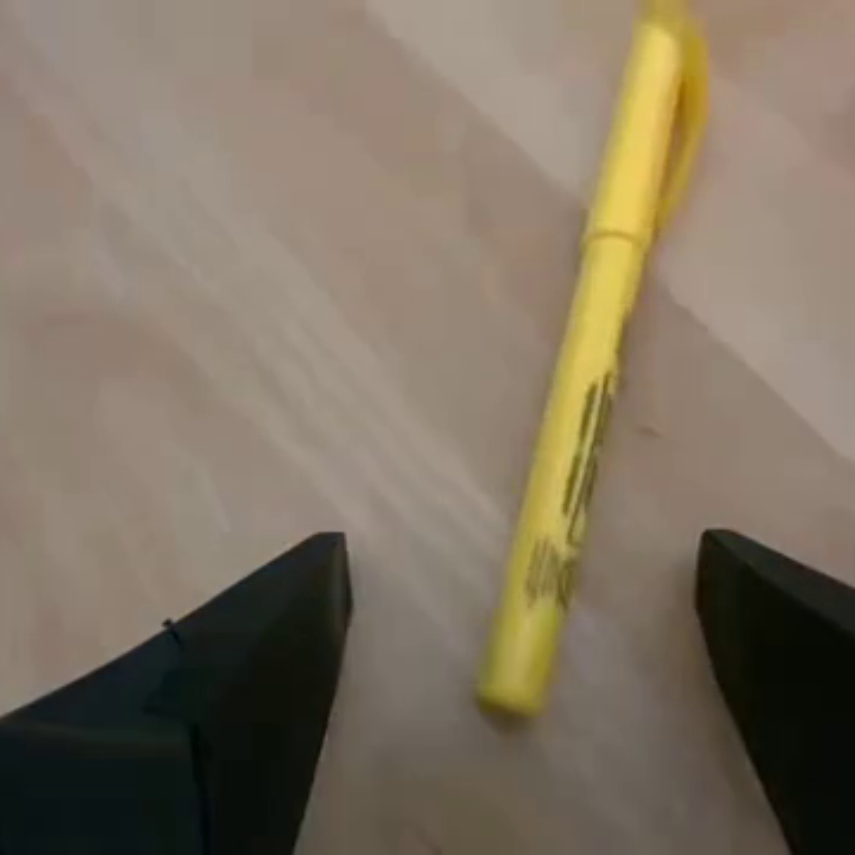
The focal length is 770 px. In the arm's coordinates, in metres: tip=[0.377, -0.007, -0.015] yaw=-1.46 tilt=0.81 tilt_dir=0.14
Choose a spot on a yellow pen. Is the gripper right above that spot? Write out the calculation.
Yellow pen: pixel (592, 407)
Going straight down, the gripper lands at: (519, 558)
Gap right in the picture ≈ 0.011 m
Gap up in the picture ≈ 0.022 m
Picture right, in the arm's axes = (cos(yaw), sin(yaw)) = (cos(-1.46), sin(-1.46)) = (0.111, -0.994)
Picture up, in the arm's axes = (-sin(yaw), cos(yaw)) = (0.994, 0.111)
Move = gap right × picture right + gap up × picture up = 0.011 × (0.111, -0.994) + 0.022 × (0.994, 0.111) = (0.023, -0.008) m
Goal = tip + move = (0.377, -0.007) + (0.023, -0.008) = (0.400, -0.015) m
Distance to move = √(0.023² + (-0.008)²) = 0.024 m
Lined up (within 0.02 m)? 0.024 ≥ 0.02, so no
